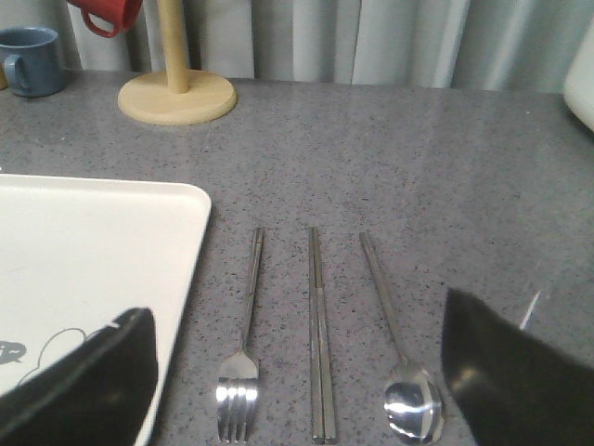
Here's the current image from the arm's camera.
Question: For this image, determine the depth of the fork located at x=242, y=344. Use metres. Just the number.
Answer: 0.301

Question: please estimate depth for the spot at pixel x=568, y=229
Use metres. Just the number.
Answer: 0.426

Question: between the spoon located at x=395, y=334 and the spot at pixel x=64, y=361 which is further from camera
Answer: spoon located at x=395, y=334

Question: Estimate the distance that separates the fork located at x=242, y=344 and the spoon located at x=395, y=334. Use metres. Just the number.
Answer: 0.107

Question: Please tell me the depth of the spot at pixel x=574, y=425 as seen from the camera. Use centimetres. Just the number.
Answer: 6.5

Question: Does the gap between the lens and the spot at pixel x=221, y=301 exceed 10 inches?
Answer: yep

